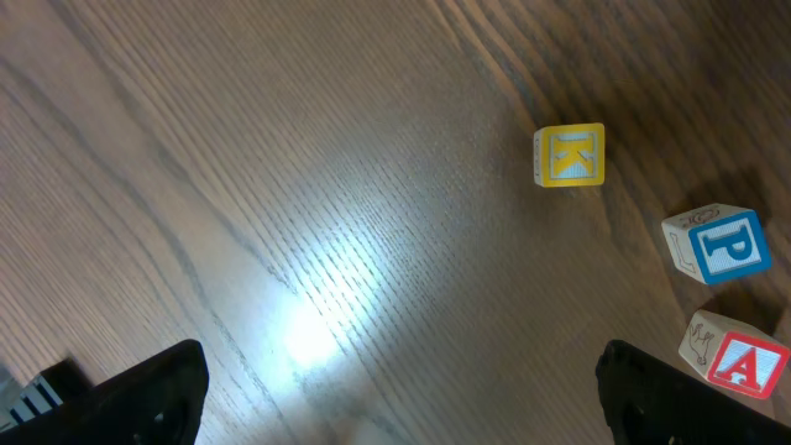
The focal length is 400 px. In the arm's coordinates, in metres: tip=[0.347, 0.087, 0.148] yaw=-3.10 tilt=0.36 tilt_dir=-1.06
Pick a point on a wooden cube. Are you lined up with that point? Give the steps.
Wooden cube: pixel (732, 352)
Where the gripper would land: (440, 244)
Offset right in the picture ≈ 0.148 m
Offset up in the picture ≈ -0.043 m
Picture right, in the arm's axes = (cos(yaw), sin(yaw)) = (cos(-3.10), sin(-3.10)) = (-0.999, -0.042)
Picture up, in the arm's axes = (-sin(yaw), cos(yaw)) = (0.042, -0.999)
Move = offset right × picture right + offset up × picture up = 0.148 × (-0.999, -0.042) + (-0.043) × (0.042, -0.999) = (-0.150, 0.037) m
Target = tip + move = (0.347, 0.087) + (-0.150, 0.037) = (0.197, 0.124) m
Length of the move = √((-0.150)² + 0.037²) = 0.154 m
Lined up (within 0.02 m)? 0.154 ≥ 0.02, so no
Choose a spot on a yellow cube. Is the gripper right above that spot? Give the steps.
Yellow cube: pixel (566, 144)
Where the gripper would land: (440, 244)
Offset right in the picture ≈ 0.064 m
Offset up in the picture ≈ 0.059 m
Picture right, in the arm's axes = (cos(yaw), sin(yaw)) = (cos(-3.10), sin(-3.10)) = (-0.999, -0.042)
Picture up, in the arm's axes = (-sin(yaw), cos(yaw)) = (0.042, -0.999)
Move = offset right × picture right + offset up × picture up = 0.064 × (-0.999, -0.042) + 0.059 × (0.042, -0.999) = (-0.061, -0.062) m
Target = tip + move = (0.347, 0.087) + (-0.061, -0.062) = (0.286, 0.025) m
Length of the move = √((-0.061)² + (-0.062)²) = 0.087 m
Lined up (within 0.02 m)? 0.087 ≥ 0.02, so no
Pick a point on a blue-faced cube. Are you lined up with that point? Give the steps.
Blue-faced cube: pixel (714, 240)
Where the gripper would land: (440, 244)
Offset right in the picture ≈ 0.134 m
Offset up in the picture ≈ 0.013 m
Picture right, in the arm's axes = (cos(yaw), sin(yaw)) = (cos(-3.10), sin(-3.10)) = (-0.999, -0.042)
Picture up, in the arm's axes = (-sin(yaw), cos(yaw)) = (0.042, -0.999)
Move = offset right × picture right + offset up × picture up = 0.134 × (-0.999, -0.042) + 0.013 × (0.042, -0.999) = (-0.133, -0.019) m
Target = tip + move = (0.347, 0.087) + (-0.133, -0.019) = (0.214, 0.068) m
Length of the move = √((-0.133)² + (-0.019)²) = 0.134 m
Lined up (within 0.02 m)? 0.134 ≥ 0.02, so no
